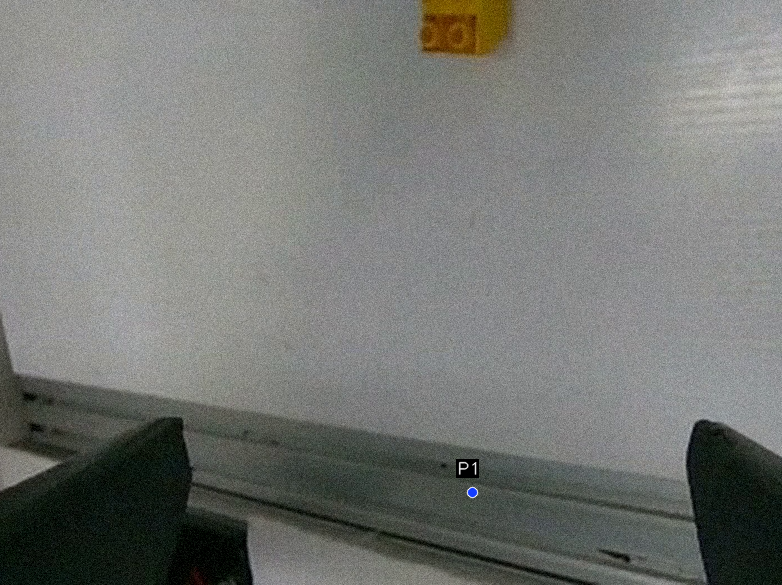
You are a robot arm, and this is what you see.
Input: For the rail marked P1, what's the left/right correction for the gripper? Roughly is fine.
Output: right: 7 mm
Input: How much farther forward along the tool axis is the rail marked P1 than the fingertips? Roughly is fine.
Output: approximately 137 mm
